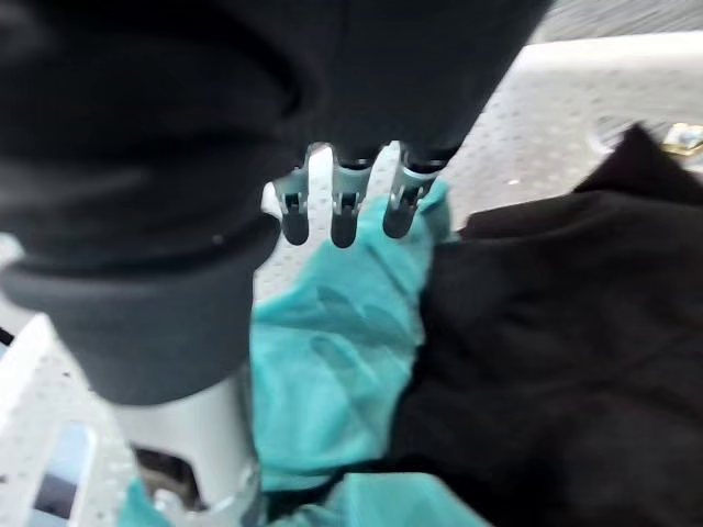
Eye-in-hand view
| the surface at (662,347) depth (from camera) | 143 mm. |
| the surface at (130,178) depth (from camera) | 43 mm. |
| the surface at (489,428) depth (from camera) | 148 mm. |
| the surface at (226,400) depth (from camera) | 64 mm. |
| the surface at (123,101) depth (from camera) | 40 mm. |
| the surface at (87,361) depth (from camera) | 60 mm. |
